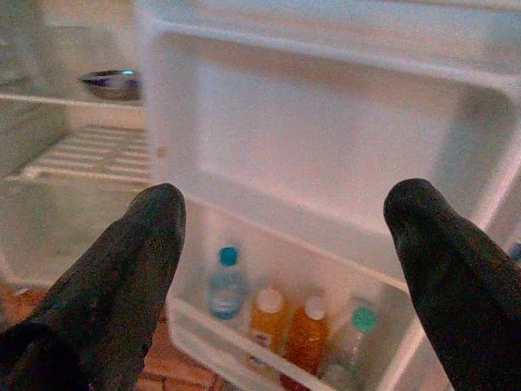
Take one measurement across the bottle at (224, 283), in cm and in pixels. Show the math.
True size ≈ 5.6 cm
Endpoints: (209, 283), (245, 283)
Apparent size = 245 - 209 = 36 px
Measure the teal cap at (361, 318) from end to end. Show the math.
True size ≈ 3.3 cm
Endpoints: (352, 314), (375, 325)
Apparent size = √((375 - 352)² + (325 - 314)²) = 25 px
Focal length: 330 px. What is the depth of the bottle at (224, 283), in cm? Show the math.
Depth = focal length · true size / apparent size = 330 · 5.6 / 36 = 51.3 cm
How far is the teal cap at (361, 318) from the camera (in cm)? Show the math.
Depth = focal length · true size / apparent size = 330 · 3.3 / 25 = 43.6 cm
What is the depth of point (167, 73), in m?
0.348
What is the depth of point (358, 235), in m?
0.350
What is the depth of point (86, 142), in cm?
77.5
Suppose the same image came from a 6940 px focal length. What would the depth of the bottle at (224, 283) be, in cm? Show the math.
Depth = focal length · true size / apparent size = 6940 · 5.6 / 36 = 1079.6 cm
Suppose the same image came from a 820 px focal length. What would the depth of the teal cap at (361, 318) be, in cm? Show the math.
Depth = focal length · true size / apparent size = 820 · 3.3 / 25 = 108.2 cm
